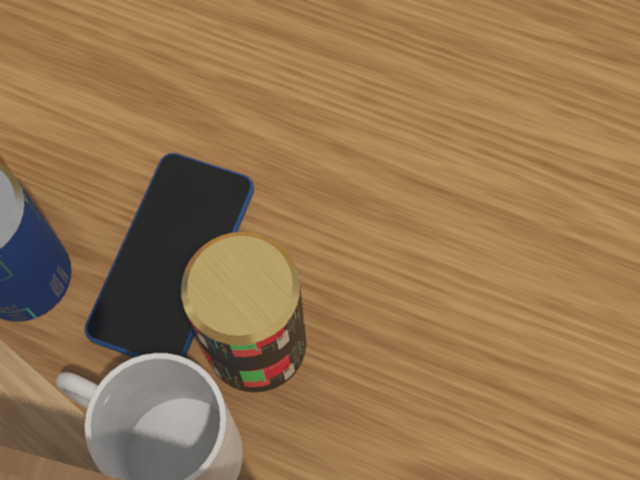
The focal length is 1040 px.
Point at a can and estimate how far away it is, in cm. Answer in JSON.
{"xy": [246, 310], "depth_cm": 56.9}
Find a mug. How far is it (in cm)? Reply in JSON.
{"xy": [157, 421], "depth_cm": 66.5}
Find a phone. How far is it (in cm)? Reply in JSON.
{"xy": [162, 255], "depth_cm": 70.4}
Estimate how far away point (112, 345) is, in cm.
68.2
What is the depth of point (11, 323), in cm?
69.7
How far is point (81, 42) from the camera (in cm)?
77.6
